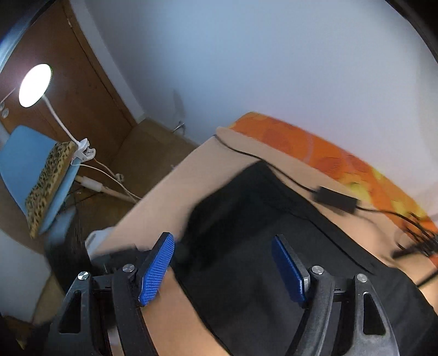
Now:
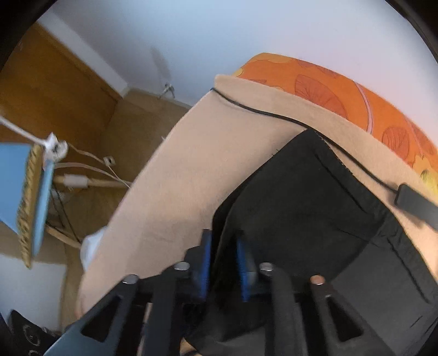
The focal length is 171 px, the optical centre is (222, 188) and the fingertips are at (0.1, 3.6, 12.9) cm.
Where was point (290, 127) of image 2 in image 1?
[252, 160]
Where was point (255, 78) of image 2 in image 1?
[241, 130]
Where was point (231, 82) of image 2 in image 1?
[226, 132]
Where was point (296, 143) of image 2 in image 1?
[250, 169]
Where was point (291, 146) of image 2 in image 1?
[247, 170]
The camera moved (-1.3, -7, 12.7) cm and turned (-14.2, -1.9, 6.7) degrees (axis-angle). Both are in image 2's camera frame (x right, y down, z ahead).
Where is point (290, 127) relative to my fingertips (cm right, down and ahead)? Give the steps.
Same point in image 1: (252, 160)
Lens distortion: too large to triangulate
Depth by eye ≈ 15.4 cm
Right of the camera ≈ 6.8 cm
Down from the camera ≈ -6.2 cm
From the fingertips = (right, down, depth) − fingertips = (6.8, -6.2, 15.4) − (0.1, 3.6, 12.9) = (6.7, -9.8, 2.5) cm
Between the fingers? no
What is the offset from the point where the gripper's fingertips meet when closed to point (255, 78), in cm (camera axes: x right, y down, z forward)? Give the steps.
Same point in image 1: (241, 130)
Lens distortion: too large to triangulate
Depth by eye ≈ 19.8 cm
Right of the camera ≈ 4.6 cm
Down from the camera ≈ -15.3 cm
From the fingertips = (right, down, depth) − fingertips = (4.6, -15.3, 19.8) − (0.1, 3.6, 12.9) = (4.5, -18.9, 6.9) cm
Between the fingers? no
